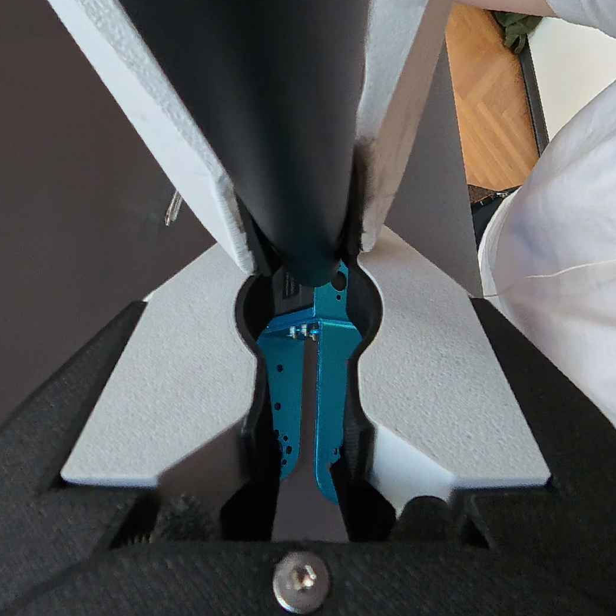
The spot at (595,344): how much farther than the spot at (494,427) in metres? Format: JSON
Answer:
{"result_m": 0.250}
Tell me how far it is between the white T-shirt at (608,175) and the spot at (494,427). Give it in metres. Format: JSON
Answer:
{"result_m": 0.311}
Estimate the distance from the camera to the spot at (378,363). Give it in metres. Format: JSON
Answer:
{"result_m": 0.083}
depth of the white T-shirt at (608,175)
Give it in metres. Format: JSON
Answer:
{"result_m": 0.306}
how far between the spot at (595,344) and the spot at (515,501)
Give it in metres. Format: JSON
Answer:
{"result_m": 0.308}
Depth estimate for the spot at (515,501), please. Give it in metres. Format: JSON
Answer:
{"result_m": 0.064}
Can you estimate how far the spot at (378,363) is from the spot at (327,76) in metres? Format: JSON
Answer:
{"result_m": 0.049}
closest to cam between the spot at (191,244) and the spot at (109,59)? Format: JSON
Answer:
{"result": "spot at (109,59)"}
